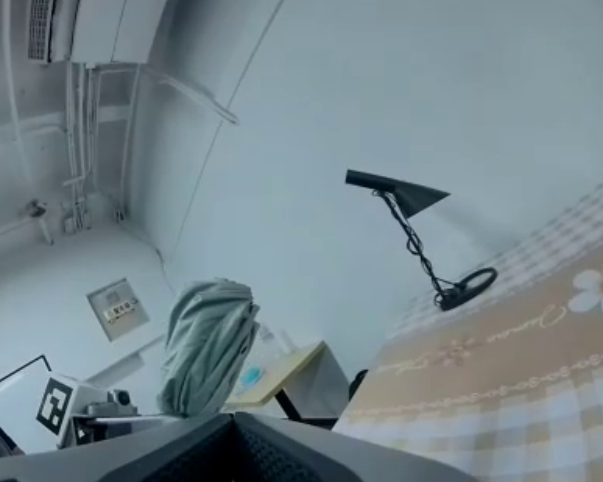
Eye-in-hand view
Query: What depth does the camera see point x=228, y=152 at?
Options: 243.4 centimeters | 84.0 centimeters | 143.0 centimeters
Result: 143.0 centimeters
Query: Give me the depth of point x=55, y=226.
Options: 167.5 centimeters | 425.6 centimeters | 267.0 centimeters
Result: 167.5 centimeters
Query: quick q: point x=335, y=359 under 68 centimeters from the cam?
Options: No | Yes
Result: No
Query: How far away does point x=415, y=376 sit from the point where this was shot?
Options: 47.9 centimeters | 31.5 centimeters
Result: 47.9 centimeters
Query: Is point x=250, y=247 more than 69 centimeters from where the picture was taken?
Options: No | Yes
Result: Yes
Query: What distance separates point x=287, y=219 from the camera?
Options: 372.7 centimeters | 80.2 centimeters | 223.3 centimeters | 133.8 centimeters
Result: 133.8 centimeters
